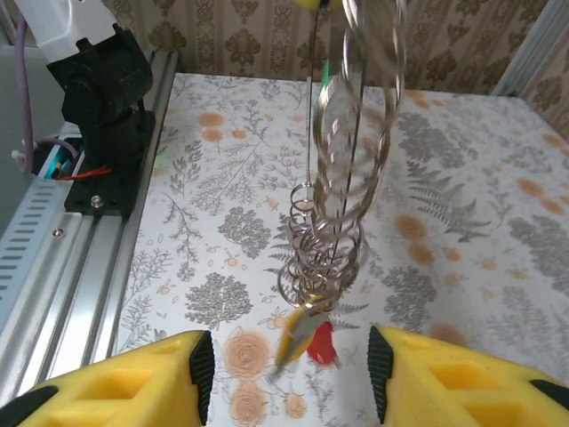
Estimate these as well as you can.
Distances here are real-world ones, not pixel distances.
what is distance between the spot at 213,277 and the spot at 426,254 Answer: approx 0.245 meters
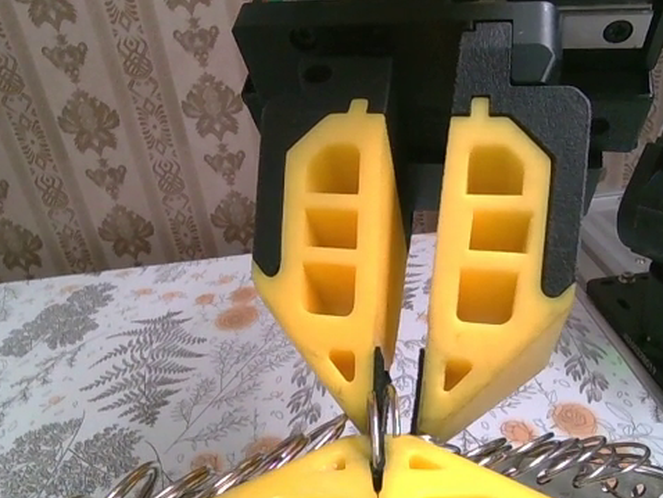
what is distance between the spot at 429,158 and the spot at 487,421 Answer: approx 0.257 meters
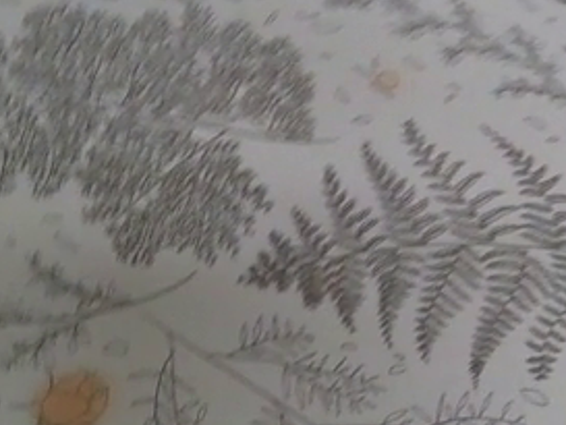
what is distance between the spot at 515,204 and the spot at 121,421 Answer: approx 0.156 meters
